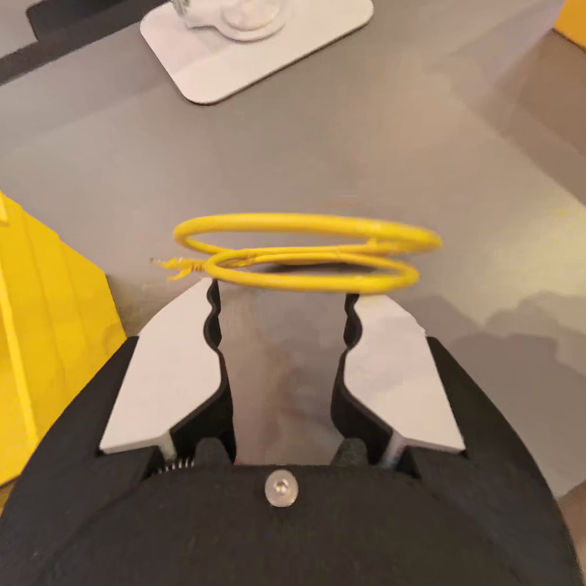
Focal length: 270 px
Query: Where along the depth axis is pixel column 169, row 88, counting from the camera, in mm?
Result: The camera is 287 mm from pixel column 169, row 88.
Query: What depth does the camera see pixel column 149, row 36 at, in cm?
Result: Approximately 30.7 cm.
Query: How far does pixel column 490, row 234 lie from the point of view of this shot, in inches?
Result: Around 8.7 in.
